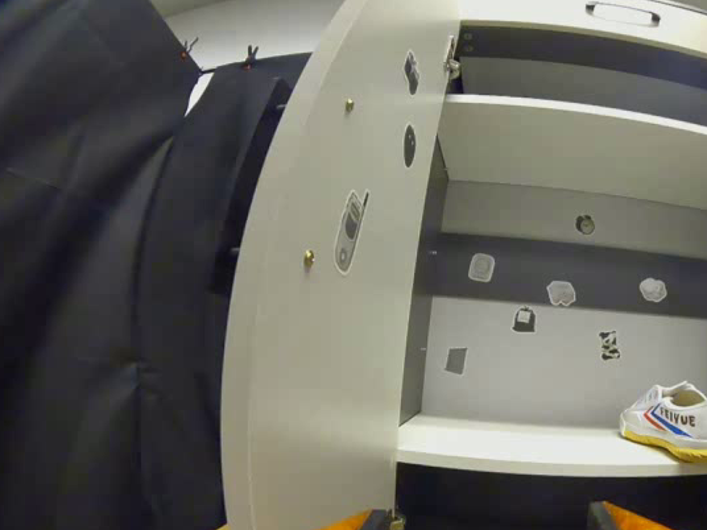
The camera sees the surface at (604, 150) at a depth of 514 millimetres.
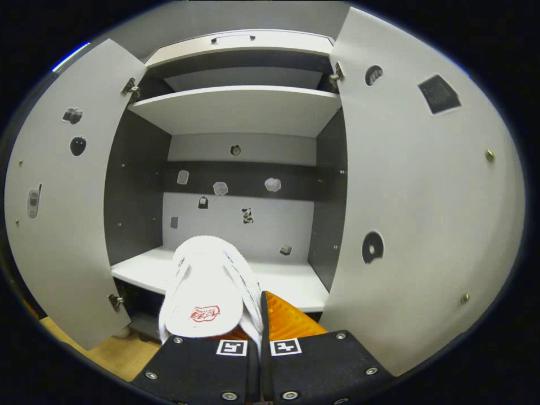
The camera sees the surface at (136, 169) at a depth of 377 millimetres.
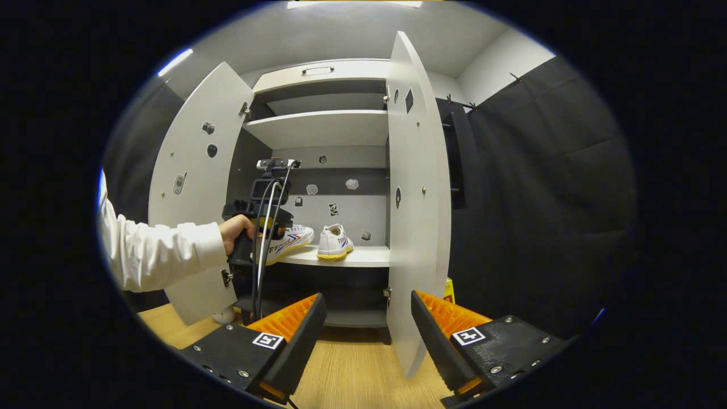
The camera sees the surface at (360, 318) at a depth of 413 millimetres.
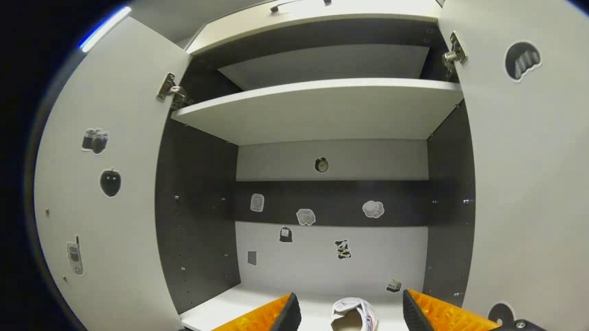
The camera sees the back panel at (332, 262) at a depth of 475 millimetres.
